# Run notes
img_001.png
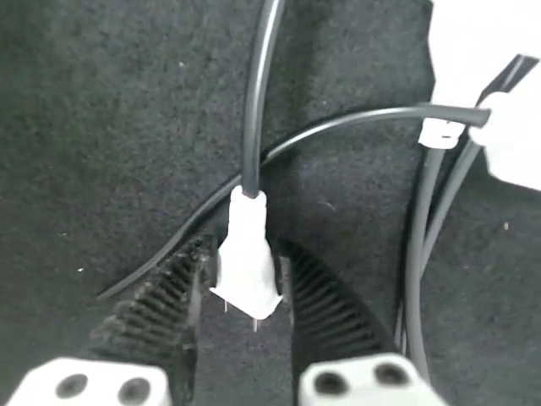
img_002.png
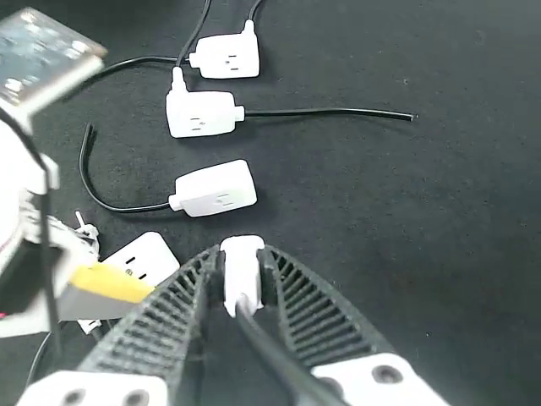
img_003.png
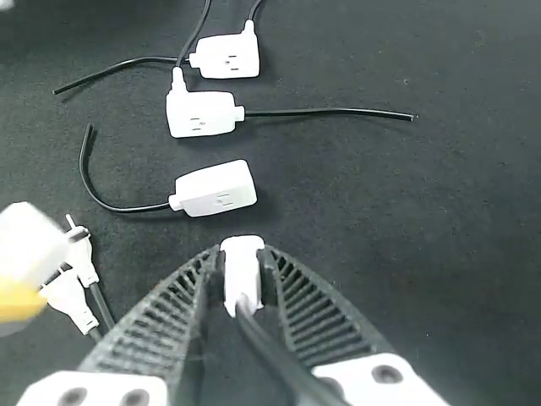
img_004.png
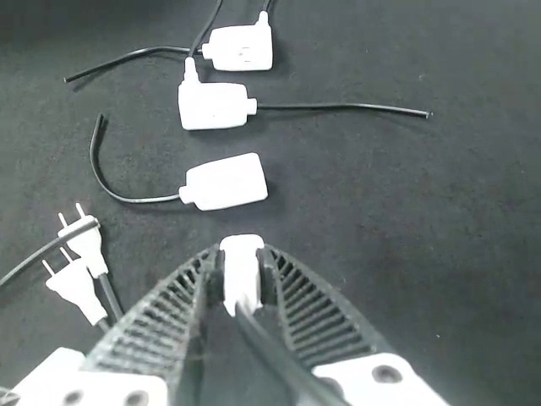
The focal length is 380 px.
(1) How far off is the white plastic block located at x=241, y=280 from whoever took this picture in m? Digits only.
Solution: 0.124
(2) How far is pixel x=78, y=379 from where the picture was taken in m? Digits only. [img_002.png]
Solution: 0.074
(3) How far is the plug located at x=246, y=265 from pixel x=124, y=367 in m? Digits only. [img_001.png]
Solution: 0.045
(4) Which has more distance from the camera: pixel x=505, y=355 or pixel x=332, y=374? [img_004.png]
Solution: pixel x=505, y=355
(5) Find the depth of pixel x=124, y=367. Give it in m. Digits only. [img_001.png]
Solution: 0.077
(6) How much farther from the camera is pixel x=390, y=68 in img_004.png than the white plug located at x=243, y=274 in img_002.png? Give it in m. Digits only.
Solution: 0.175
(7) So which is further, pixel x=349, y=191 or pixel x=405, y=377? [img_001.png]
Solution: pixel x=349, y=191
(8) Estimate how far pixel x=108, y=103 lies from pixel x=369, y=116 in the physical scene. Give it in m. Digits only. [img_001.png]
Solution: 0.069
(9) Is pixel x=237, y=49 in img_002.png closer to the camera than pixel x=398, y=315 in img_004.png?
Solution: No
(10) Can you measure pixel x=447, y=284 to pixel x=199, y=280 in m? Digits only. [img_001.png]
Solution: 0.081
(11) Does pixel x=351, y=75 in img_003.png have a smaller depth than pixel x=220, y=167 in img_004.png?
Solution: No
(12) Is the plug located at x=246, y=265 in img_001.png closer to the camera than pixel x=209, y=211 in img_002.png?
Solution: Yes
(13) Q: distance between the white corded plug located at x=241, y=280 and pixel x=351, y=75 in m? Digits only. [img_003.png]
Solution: 0.230
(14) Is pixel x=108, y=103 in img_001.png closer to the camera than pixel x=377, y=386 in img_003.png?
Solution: No
